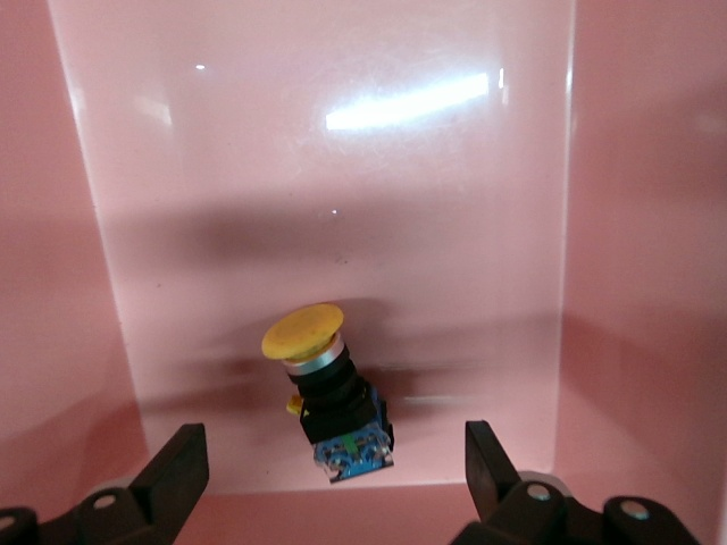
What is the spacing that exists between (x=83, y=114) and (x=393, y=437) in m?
0.209

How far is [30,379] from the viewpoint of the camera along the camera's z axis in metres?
0.172

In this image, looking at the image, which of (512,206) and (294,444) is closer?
(512,206)

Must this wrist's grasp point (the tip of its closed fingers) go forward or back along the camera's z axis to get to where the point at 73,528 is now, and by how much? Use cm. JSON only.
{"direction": "back", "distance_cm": 6.6}

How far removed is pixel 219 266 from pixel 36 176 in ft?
0.266

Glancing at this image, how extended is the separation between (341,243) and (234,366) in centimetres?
8.5

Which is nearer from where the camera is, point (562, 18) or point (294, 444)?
point (562, 18)

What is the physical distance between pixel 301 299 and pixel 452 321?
75 mm

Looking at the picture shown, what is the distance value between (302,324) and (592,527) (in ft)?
0.432

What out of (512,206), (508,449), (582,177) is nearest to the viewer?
(582,177)

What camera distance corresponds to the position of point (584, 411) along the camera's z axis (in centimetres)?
19.3

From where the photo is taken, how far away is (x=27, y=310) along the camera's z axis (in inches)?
6.82

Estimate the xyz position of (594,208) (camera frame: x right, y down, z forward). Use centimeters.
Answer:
(9.0, -2.6, 17.3)

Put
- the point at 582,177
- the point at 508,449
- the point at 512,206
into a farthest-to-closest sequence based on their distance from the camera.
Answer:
the point at 508,449 > the point at 512,206 > the point at 582,177

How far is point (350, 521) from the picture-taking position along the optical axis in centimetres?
22.4

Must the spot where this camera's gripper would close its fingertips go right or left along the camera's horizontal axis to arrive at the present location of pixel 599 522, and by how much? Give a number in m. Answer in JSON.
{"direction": "right", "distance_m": 0.065}

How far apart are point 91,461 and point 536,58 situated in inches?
10.57

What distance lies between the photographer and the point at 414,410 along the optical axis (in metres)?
0.231

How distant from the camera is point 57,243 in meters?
0.188

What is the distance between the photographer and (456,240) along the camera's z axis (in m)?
0.206

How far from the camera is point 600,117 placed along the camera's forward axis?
0.164 m

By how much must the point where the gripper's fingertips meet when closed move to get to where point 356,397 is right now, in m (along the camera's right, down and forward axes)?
(0.006, -0.004, 0.036)

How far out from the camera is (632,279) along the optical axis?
15.3cm

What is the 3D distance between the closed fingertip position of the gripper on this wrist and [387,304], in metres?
0.072

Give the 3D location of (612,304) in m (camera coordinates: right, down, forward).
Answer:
(0.093, 0.012, 0.166)

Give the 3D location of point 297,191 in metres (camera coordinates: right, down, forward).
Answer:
(-0.032, -0.038, 0.202)

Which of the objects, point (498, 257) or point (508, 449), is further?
point (508, 449)
